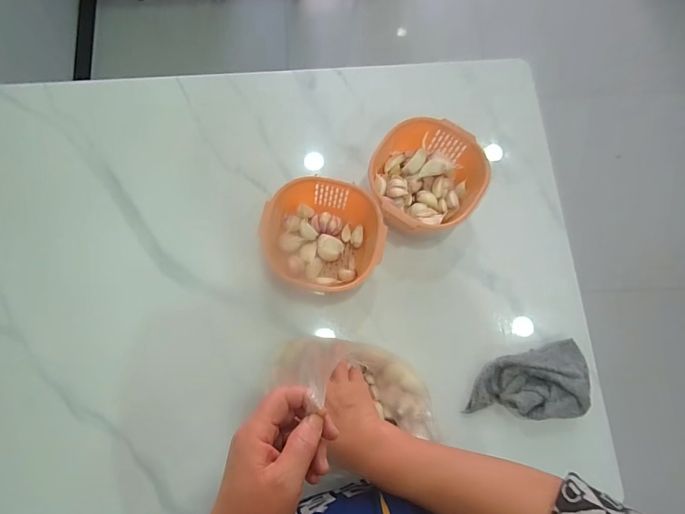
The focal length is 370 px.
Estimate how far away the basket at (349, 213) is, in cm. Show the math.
Endpoints: (258, 235), (386, 235)
True size ≈ 18.3 cm
Size in the image = 386 - 258 = 128 px
Distance from the camera = focal length * true size / size in the image = 370 * 18.3 / 128 = 52.9 cm
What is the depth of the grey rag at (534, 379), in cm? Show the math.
Endpoints: (462, 411), (590, 404)
True size ≈ 17.5 cm
Size in the image = sqrt((590 - 462)^2 + (411 - 404)^2) = 128 px
Distance from the camera = focal length * true size / size in the image = 370 * 17.5 / 128 = 50.6 cm
